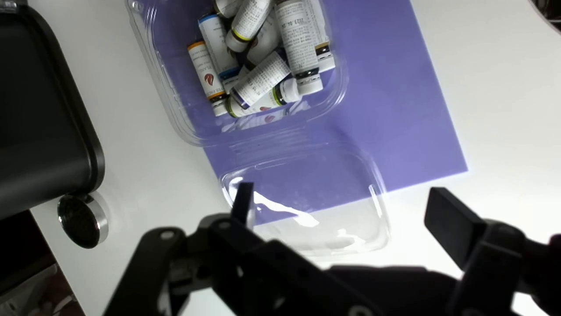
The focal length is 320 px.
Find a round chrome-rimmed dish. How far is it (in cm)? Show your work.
Position in the image: (80, 221)
Edge pixels: (75, 196), (92, 248)
Size in pixels = √((92 − 75)² + (248 − 196)²) = 55 px
Physical size ≈ 8.6 cm
Distance = focal length × physical size / size in pixels = 320 × 8.6 / 55 = 50.0 cm
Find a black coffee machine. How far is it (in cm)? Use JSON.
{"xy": [39, 114], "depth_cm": 42.1}
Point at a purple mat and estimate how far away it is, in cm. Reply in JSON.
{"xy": [403, 114], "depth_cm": 29.3}
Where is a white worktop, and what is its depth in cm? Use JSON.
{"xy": [140, 163], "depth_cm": 45.5}
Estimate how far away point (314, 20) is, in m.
0.271
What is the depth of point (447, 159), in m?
0.290
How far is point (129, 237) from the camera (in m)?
0.521
